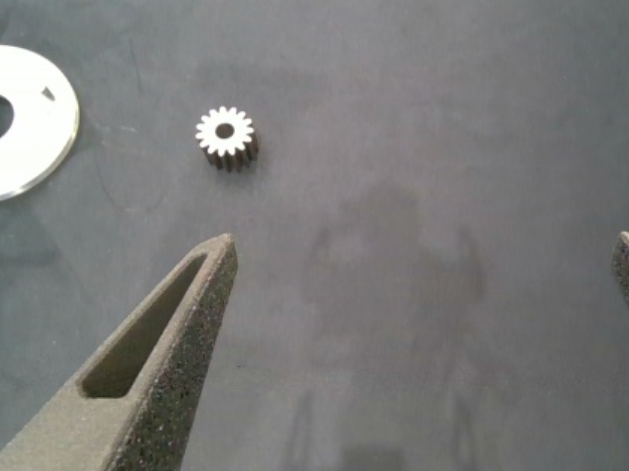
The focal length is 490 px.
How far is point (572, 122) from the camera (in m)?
0.420
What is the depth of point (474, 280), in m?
0.373
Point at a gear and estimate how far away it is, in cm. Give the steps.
Pixel: (227, 134)
Edge pixels: (217, 110), (237, 170)
Apparent size = sqrt((237 - 217)**2 + (170 - 110)**2) = 63 px
Actual size ~ 4.7 cm
Distance = focal length * actual size / apparent size = 490 * 4.7 / 63 = 36.6 cm
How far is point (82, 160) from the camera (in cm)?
38.1
